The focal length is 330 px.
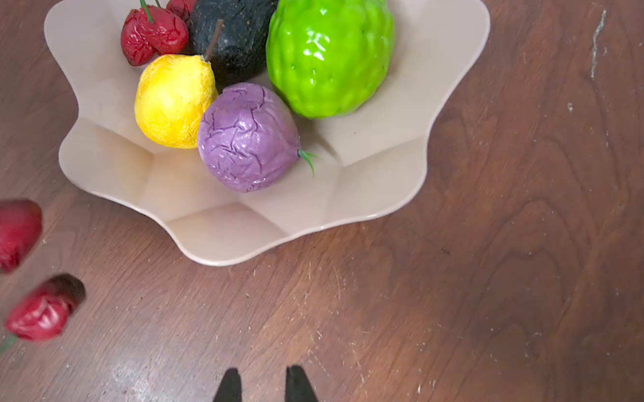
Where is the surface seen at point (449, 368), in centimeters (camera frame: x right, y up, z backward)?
(7.4, -9.4, -21.4)

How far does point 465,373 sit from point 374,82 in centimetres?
17.0

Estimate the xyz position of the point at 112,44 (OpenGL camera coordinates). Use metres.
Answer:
(-0.146, 0.103, -0.206)

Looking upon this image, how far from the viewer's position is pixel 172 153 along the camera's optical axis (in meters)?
0.21

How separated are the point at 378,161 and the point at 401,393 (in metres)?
0.13

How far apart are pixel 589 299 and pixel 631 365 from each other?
3.6 cm

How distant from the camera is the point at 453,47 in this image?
7.53 inches

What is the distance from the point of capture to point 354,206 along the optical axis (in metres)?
0.17

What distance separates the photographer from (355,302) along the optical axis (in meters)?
0.22

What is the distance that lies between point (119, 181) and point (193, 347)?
0.11 m

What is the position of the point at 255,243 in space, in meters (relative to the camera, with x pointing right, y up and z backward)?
(-0.035, -0.020, -0.165)

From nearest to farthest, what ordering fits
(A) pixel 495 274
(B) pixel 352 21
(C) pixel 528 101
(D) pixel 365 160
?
(B) pixel 352 21
(D) pixel 365 160
(A) pixel 495 274
(C) pixel 528 101

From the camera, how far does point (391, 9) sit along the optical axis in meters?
0.22

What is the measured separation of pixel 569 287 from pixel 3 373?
0.38m

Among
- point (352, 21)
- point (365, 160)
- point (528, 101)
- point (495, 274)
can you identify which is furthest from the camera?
point (528, 101)

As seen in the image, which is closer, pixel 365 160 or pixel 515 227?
pixel 365 160

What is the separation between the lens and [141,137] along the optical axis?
20.5 centimetres

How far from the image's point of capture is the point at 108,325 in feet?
0.68

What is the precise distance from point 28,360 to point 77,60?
0.20 m

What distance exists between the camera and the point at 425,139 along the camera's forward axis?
186 mm

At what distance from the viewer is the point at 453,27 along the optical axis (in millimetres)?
194

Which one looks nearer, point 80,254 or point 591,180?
point 80,254

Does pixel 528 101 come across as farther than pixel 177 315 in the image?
Yes
